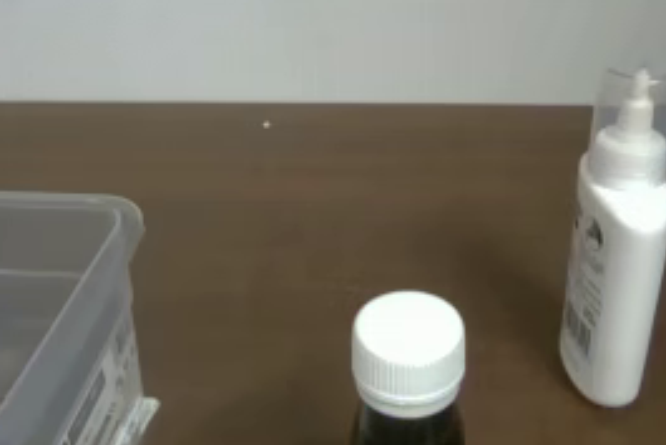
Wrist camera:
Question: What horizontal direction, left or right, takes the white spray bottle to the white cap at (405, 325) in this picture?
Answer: Left

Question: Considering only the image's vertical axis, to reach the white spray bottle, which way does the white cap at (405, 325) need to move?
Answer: Up

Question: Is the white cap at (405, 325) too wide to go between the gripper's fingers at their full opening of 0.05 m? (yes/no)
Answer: No

